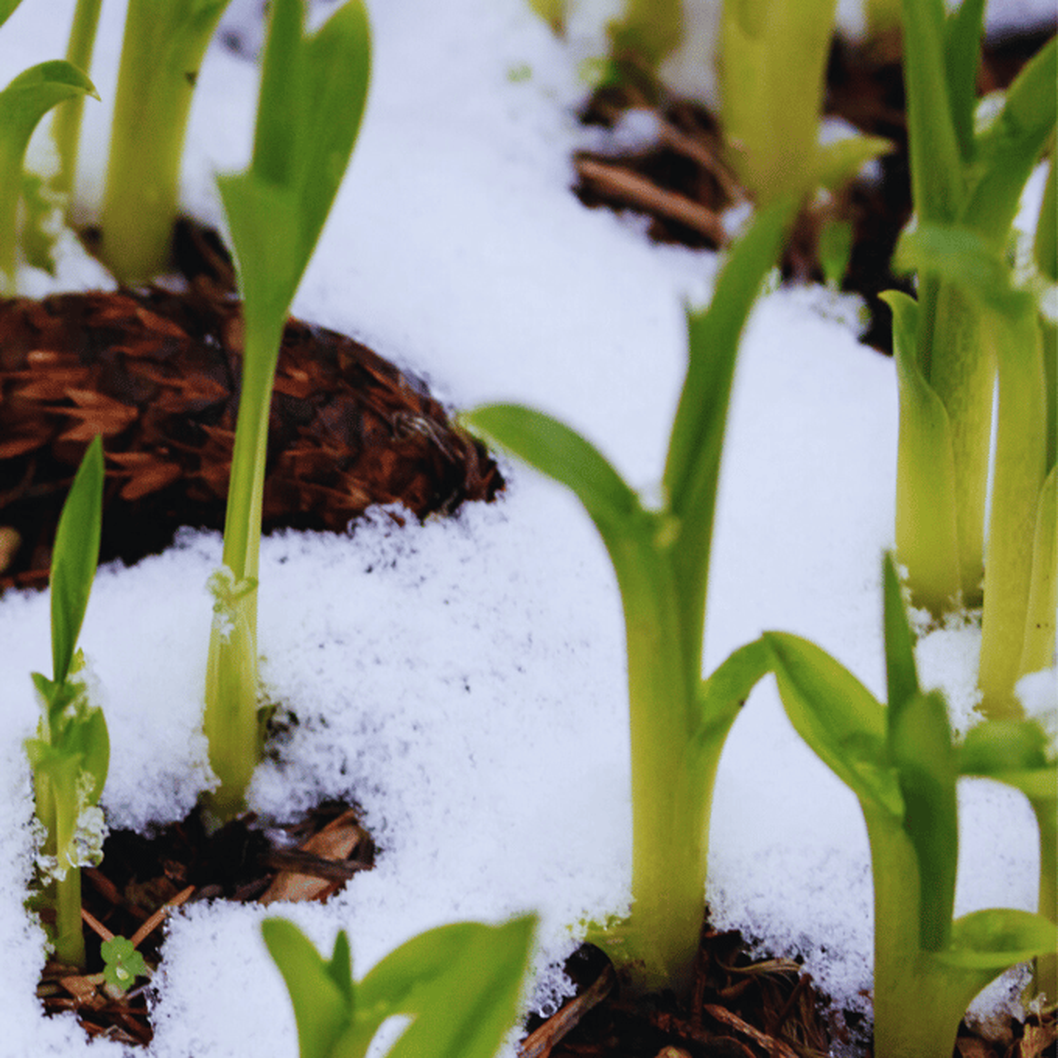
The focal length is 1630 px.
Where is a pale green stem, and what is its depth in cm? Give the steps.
Location: (241, 560)
Endpoints: (223, 817), (255, 313)
Size in the image = √((255 − 223)² + (817 − 313)²) = 505 px
Real size ≈ 8.9 cm
Distance = focal length × real size / size in the image = 1630 × 8.9 / 505 = 28.7 cm
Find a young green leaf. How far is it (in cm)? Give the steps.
Location: (924, 472)
Endpoints: (900, 291), (937, 612)
Size in the image = √((937 − 900)² + (612 − 291)²) = 323 px
Real size ≈ 6.2 cm
Distance = focal length × real size / size in the image = 1630 × 6.2 / 323 = 31.3 cm
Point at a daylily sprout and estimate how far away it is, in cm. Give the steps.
Location: (665, 616)
Endpoints: (658, 984), (764, 212)
Size in the image = √((764 − 658)² + (984 − 212)²) = 779 px
Real size ≈ 11.9 cm
Distance = focal length × real size / size in the image = 1630 × 11.9 / 779 = 24.9 cm
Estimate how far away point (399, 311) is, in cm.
40.2
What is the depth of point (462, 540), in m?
0.35
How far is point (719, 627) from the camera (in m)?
0.34
